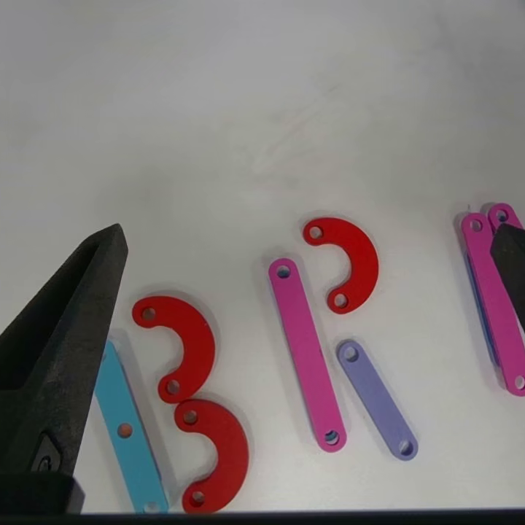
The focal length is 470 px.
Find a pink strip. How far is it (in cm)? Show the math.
Location: (305, 347)
Opposite edges: (279, 259), (335, 450)
Apparent size = sqrt((335 - 279)^2 + (450 - 259)^2) = 199 px
Actual size ≈ 13.2 cm
Distance from the camera = focal length * actual size / apparent size = 470 * 13.2 / 199 = 31.2 cm
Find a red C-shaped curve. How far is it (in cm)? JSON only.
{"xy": [159, 310], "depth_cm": 31.2}
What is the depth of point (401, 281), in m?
0.334
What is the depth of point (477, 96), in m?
0.364
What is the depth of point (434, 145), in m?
0.354
